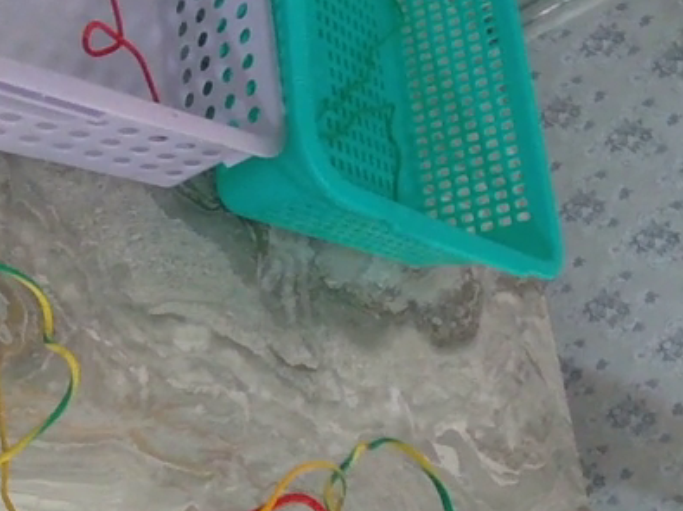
Query: What's the as-the-crow-flies distance from the spot at pixel [4, 420] to the spot at pixel [376, 23], in inches?
Result: 17.4 inches
Query: In this photo, does the spot at pixel [376, 23] lie less than 46 inches from the point the shot was taken from?
Result: yes
Query: the depth at the spot at pixel [682, 451], in inches?
Result: 26.1 inches
Query: quick q: the spot at pixel [327, 441] under 30 inches from the cam?
Result: yes
Query: How much depth separates the spot at pixel [382, 289] from the spot at pixel [657, 16], in inches?
Result: 9.8 inches
Query: What's the z-distance of the spot at pixel [4, 420] from the camera, in inches?
Result: 10.6 inches
Query: Check whether the distance from the camera to the spot at pixel [421, 423] is below 10 inches.
Result: no
Query: how far between the spot at pixel [682, 451] and the spot at pixel [382, 289]
In inches, please.
Result: 15.5 inches
